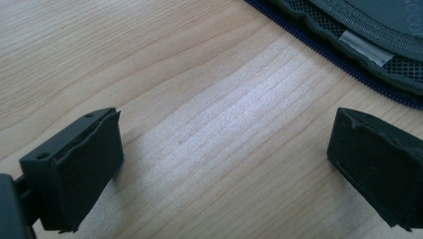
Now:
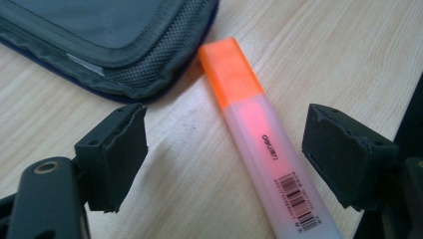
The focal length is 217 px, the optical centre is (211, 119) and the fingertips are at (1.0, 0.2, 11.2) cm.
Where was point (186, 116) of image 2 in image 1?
out of view
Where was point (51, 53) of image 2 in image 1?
[327, 27]
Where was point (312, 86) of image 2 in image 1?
out of view
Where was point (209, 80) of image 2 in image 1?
out of view
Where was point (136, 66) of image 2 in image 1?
out of view
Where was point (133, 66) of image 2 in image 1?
out of view
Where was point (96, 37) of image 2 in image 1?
[395, 21]
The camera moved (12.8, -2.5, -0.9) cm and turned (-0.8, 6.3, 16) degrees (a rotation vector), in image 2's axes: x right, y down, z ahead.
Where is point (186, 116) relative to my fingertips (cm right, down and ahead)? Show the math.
Same point in image 1: out of view, so can't triangulate
Estimated depth: about 12.4 cm
Right of the camera = (x - centre x) * depth / focal length = (186 - 211) * 12.4 / 217 = -1.4 cm
Down from the camera = (y - centre y) * depth / focal length = (116 - 119) * 12.4 / 217 = -0.2 cm
From the fingertips = (right, down, depth) - fingertips = (-1.4, -0.2, 12.4) - (1.0, 0.2, 11.2) = (-2.4, -0.4, 1.2) cm
Between the fingers? maybe
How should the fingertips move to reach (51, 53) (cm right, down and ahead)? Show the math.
Same point in image 1: (327, 27)
Lens distortion: small
With the camera's turn undone = (327, 27) rotated by (0.8, -6.3, -16) degrees = (270, 3)
Disparity in x = 270 - 51 = 219 px
Pixels from centre = 270 - 211 = 59 px
Depth = (focal length * move right - pixels from centre * move ahead) / disparity = (217 * 12.8 - 59 * (-0.9)) / 219 = (2777.6 - (-53.1)) / 219 = 2830.7 / 219 = 12.9 cm
Right of the camera = (x - centre x) * depth / focal length = (51 - 211) * 12.9 / 217 = -9.5 cm
Down from the camera = (y - centre y) * depth / focal length = (53 - 119) * 12.9 / 217 = -3.9 cm
From the fingertips = (right, down, depth) - fingertips = (-9.5, -3.9, 12.9) - (1.0, 0.2, 11.2) = (-10.5, -4.1, 1.7) cm
Between the fingers? no
